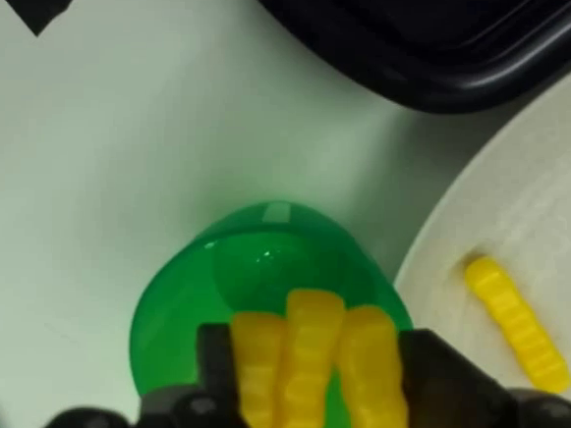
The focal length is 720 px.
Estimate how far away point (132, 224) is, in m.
0.27
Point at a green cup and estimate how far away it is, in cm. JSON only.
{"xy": [271, 249], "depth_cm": 18.7}
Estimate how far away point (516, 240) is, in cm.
24.5
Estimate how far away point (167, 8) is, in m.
0.24
